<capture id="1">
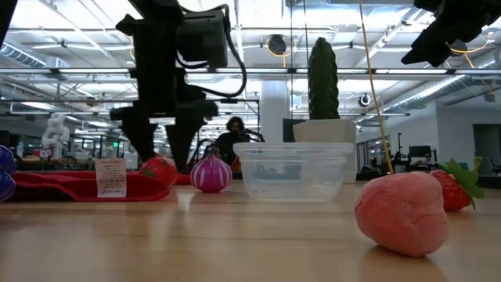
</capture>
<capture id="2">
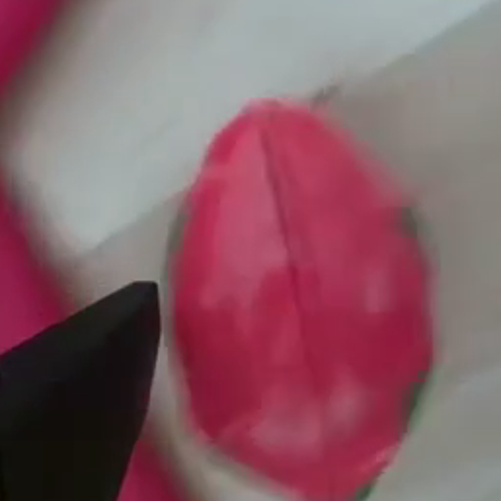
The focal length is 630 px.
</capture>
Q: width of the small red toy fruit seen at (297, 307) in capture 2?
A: About 0.049 metres.
